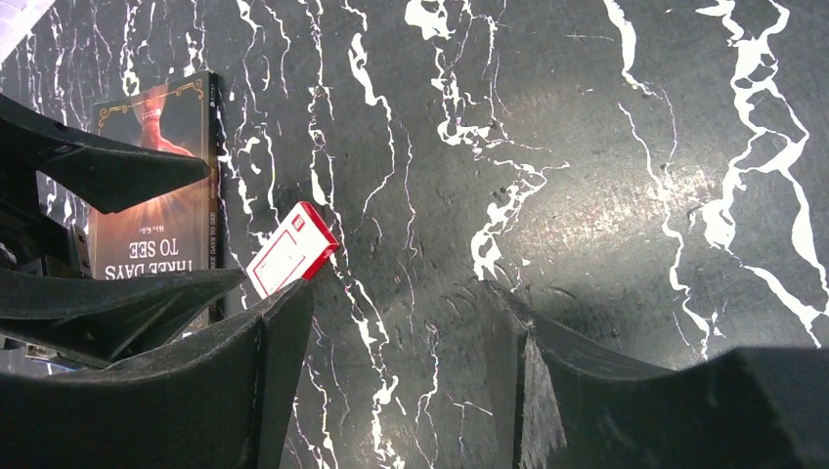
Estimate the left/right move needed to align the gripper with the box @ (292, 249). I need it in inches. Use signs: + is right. -2.8
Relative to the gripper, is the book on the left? Yes.
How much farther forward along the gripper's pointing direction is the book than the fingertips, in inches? 6.0
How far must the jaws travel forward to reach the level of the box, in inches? 3.7
